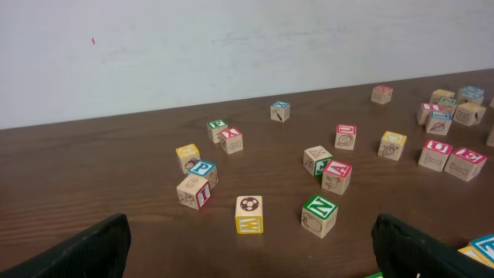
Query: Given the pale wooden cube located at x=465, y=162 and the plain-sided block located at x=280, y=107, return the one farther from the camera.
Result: The plain-sided block.
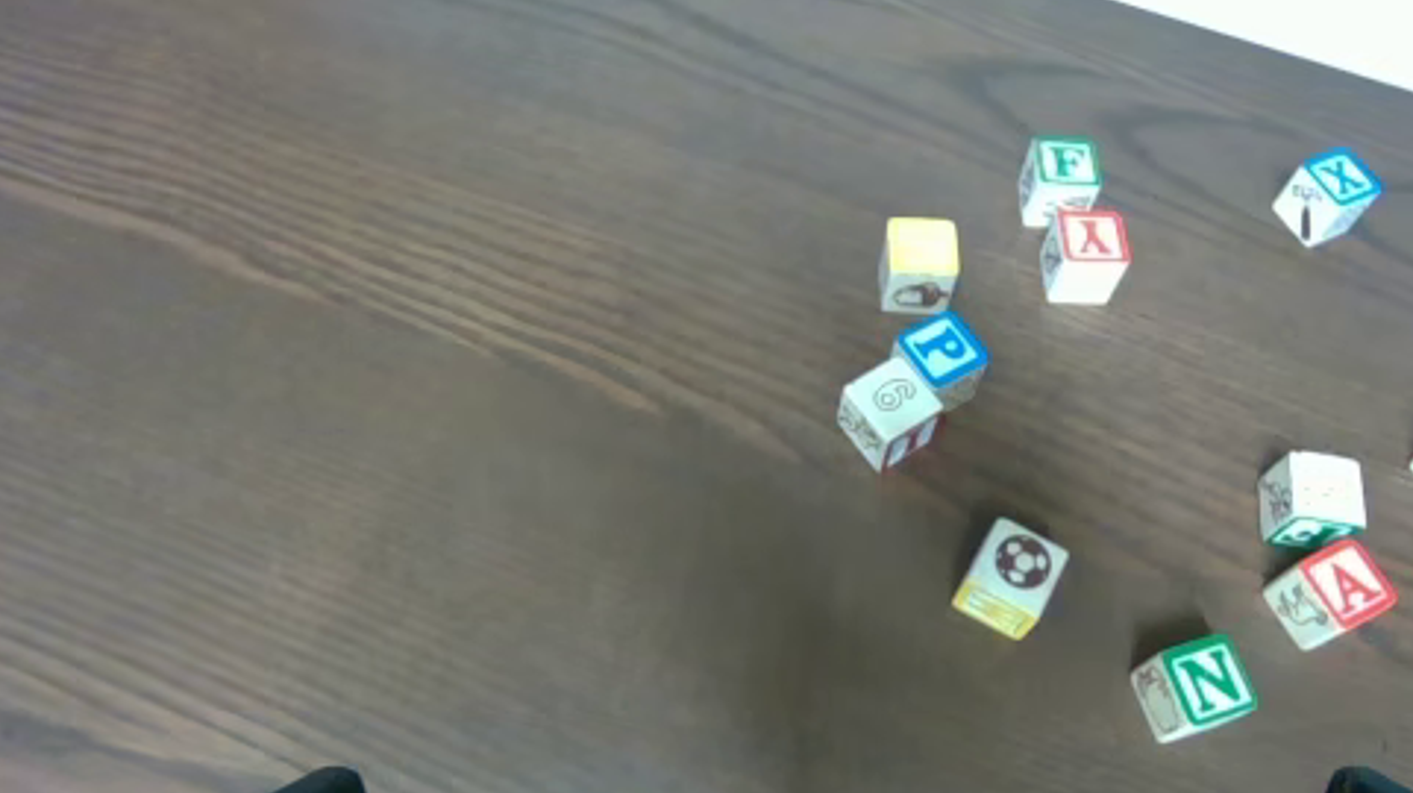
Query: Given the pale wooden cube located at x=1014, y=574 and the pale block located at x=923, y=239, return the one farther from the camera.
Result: The pale block.
